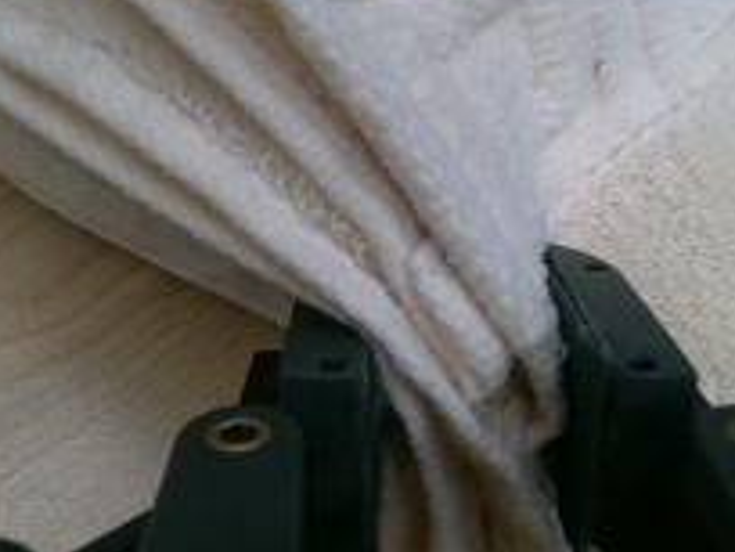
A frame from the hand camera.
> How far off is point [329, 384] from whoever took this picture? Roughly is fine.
Somewhere near 8 cm.
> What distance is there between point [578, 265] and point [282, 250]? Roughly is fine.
They're about 4 cm apart.
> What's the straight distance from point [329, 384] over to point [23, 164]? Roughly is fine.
Roughly 5 cm in a straight line.
